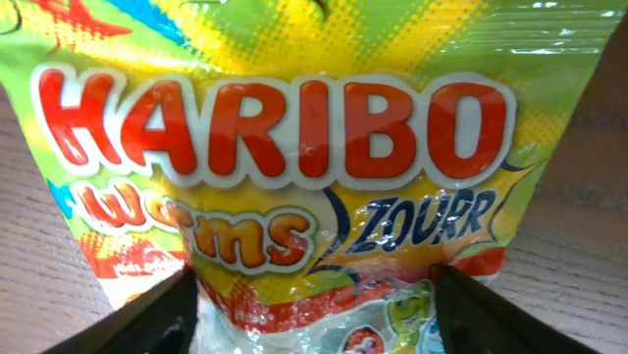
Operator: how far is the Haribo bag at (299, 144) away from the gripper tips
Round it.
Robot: Something like 2 in.
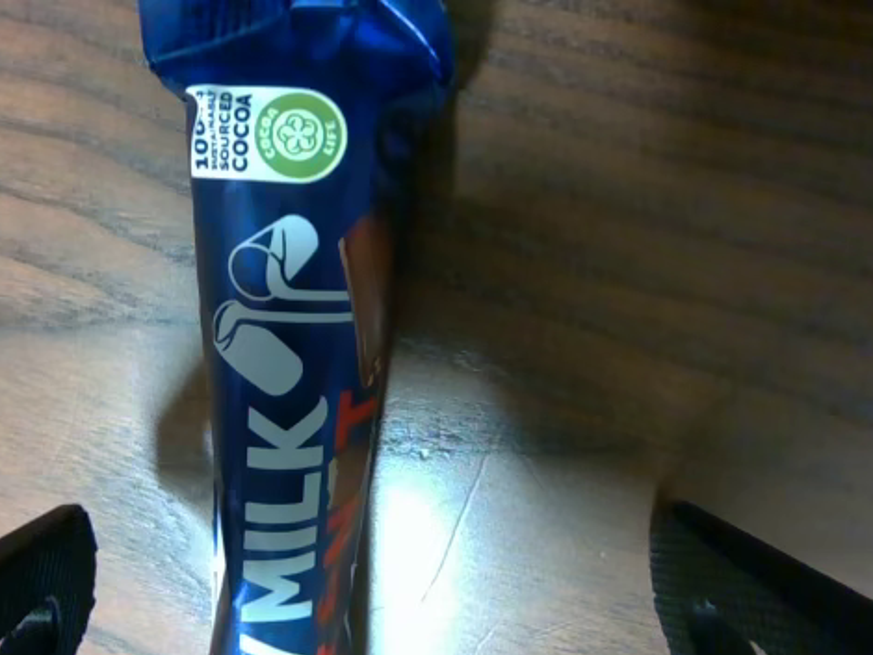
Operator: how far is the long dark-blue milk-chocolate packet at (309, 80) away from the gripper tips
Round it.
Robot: Something like 3 in.
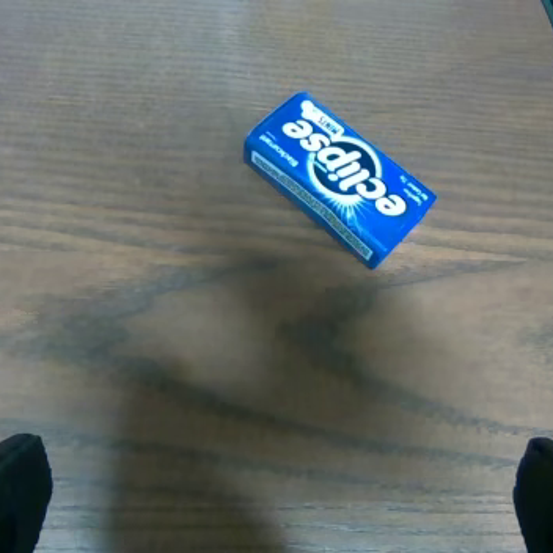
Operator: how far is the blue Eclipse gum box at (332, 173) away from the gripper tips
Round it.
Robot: Something like 6 in.
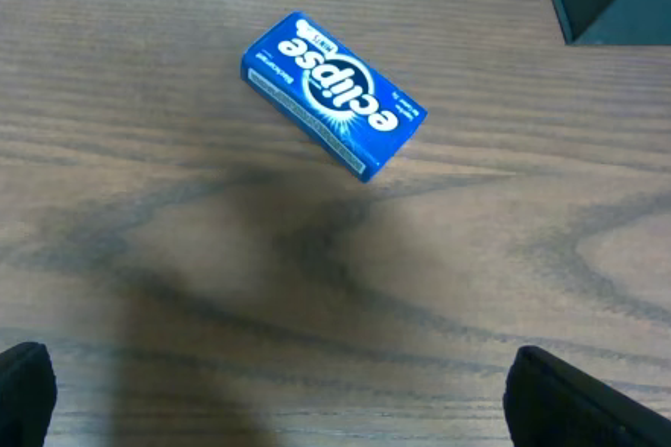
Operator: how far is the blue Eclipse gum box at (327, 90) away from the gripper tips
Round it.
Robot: Something like 6 in.
